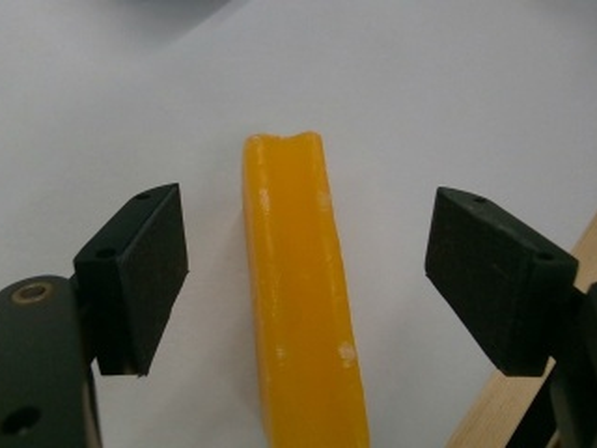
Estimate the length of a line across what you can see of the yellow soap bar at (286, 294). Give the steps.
True size: about 3.0 cm
Endpoints: (254, 299), (346, 286)
Apparent size = sqrt((346 - 254)^2 + (299 - 286)^2) = 93 px
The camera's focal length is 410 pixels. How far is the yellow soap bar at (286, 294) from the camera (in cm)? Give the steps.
Depth = focal length * true size / apparent size = 410 * 3.0 / 93 = 13.2 cm
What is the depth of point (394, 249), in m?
0.210
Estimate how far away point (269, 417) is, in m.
0.124
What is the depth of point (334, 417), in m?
0.117
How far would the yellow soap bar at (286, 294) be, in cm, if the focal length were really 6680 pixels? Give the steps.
Depth = focal length * true size / apparent size = 6680 * 3.0 / 93 = 215.5 cm
